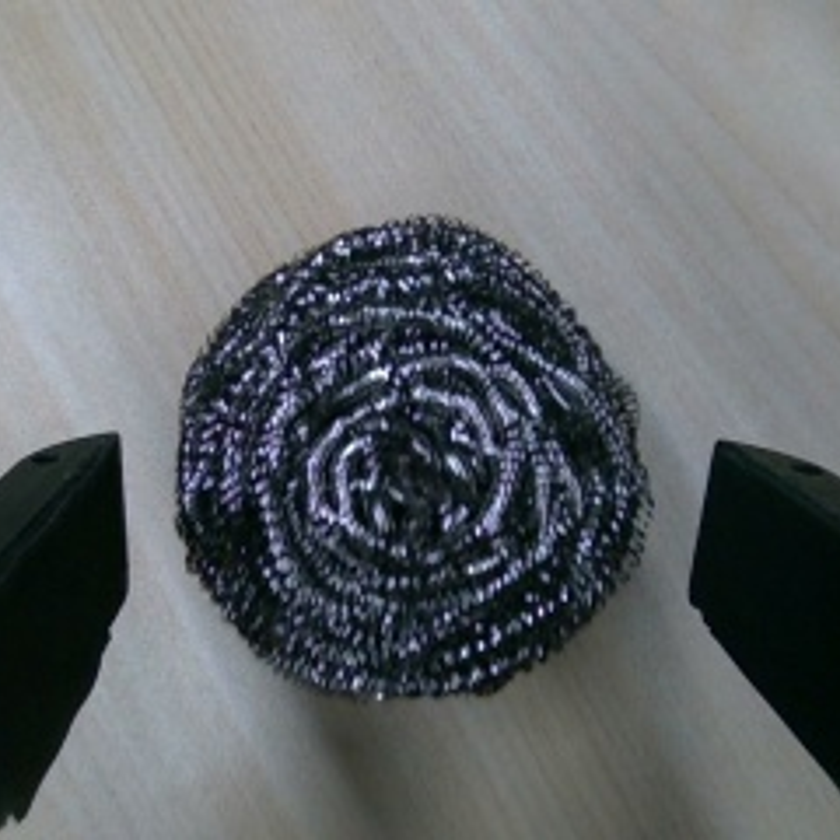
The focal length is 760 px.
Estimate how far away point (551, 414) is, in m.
0.084
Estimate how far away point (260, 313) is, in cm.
9.2
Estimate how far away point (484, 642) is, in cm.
8.6
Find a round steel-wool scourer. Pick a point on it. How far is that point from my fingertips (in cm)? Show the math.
Where the fingertips would meet: at (394, 463), depth ≈ 11.2 cm
Round steel-wool scourer: at (414, 495), depth ≈ 8.4 cm
Forward = object depth - fingertip depth = 8.4 - 11.2 = -2.8 cm
Right of the fingertips ≈ 0.0 cm
Down from the fingertips ≈ 0.2 cm
Total distance = √(forward² + right² + down²) = √((-2.8)² + 0.0² + 0.2²) = 2.8 cm
